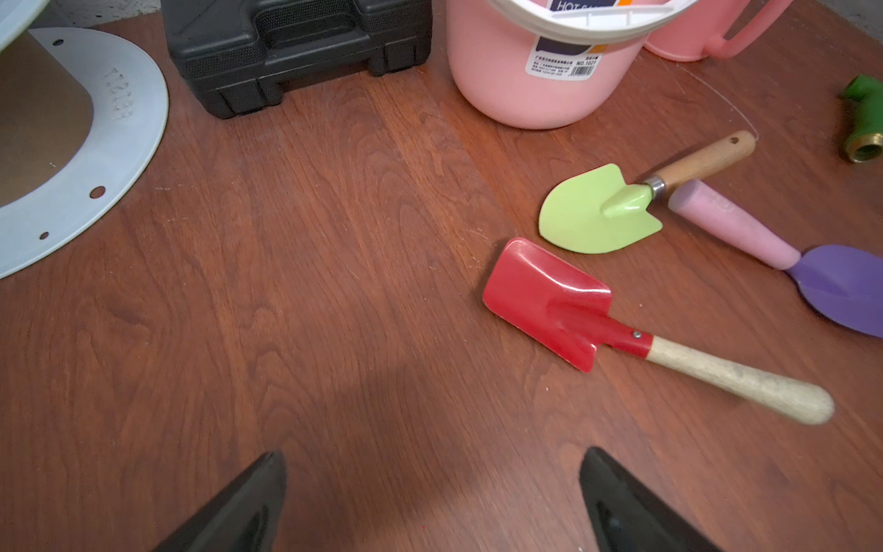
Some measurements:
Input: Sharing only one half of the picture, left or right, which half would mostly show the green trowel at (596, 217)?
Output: right
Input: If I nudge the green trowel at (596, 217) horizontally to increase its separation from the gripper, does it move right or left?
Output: right
